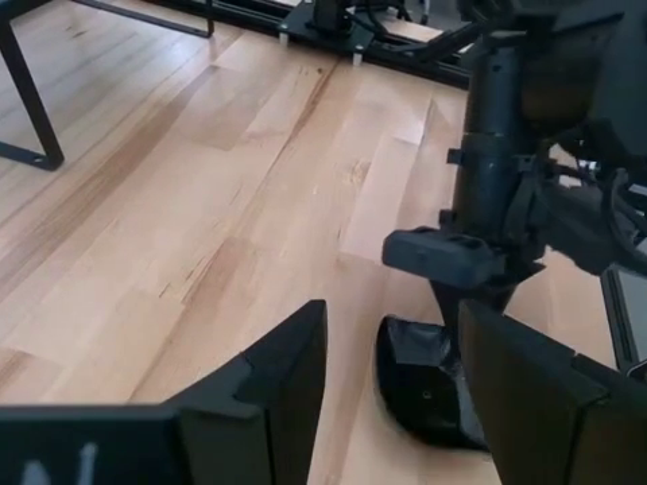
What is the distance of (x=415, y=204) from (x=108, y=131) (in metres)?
0.312

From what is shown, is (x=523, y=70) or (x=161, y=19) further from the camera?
(x=161, y=19)

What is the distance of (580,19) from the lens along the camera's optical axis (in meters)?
0.198

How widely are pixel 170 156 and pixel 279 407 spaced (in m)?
0.407

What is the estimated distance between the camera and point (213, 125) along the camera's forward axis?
473 mm

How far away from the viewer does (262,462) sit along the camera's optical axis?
0.057 meters

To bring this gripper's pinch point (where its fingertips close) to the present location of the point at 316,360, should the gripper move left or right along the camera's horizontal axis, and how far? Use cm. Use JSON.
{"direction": "left", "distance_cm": 2.0}

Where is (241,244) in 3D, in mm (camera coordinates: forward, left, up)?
(370, 67, -2)

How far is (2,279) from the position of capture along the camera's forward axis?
32.3 cm

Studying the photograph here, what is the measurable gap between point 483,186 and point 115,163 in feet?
1.087

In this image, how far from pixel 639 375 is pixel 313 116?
0.403 metres

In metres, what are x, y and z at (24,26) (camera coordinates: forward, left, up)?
(0.560, 0.363, 0.264)

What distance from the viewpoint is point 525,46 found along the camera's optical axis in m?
0.224

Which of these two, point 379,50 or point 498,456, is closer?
point 498,456

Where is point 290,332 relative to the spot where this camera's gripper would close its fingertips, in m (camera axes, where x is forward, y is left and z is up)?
(-0.022, 0.025, 0.003)

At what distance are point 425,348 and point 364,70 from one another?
1.405 feet

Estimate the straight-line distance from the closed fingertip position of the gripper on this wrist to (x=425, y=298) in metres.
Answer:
0.256

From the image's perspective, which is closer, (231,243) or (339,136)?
(231,243)

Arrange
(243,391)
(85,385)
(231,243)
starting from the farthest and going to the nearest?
(231,243), (85,385), (243,391)

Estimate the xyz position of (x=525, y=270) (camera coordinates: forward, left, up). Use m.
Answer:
(0.274, -0.131, -0.018)

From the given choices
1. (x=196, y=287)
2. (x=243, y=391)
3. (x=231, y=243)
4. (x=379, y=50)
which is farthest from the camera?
(x=379, y=50)

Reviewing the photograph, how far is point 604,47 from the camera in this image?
18.0 centimetres

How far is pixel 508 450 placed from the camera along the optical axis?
77mm

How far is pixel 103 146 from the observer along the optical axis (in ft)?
1.410

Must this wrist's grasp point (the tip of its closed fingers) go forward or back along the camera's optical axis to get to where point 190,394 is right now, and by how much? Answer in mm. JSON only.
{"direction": "back", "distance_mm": 44}

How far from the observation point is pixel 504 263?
259 millimetres

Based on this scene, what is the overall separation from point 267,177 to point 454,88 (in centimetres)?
33.1
